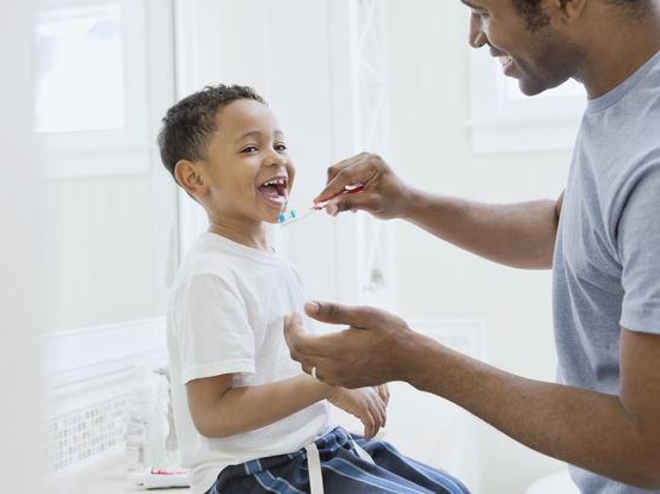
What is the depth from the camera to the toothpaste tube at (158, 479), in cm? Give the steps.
Edge pixels: (128, 479), (188, 477)
True size across the view ≈ 11.7 cm
Size in the image = sqrt((188 - 128)^2 + (479 - 477)^2) = 60 px
Focal length ≈ 700 px
Depth = focal length * true size / size in the image = 700 * 11.7 / 60 = 136.5 cm
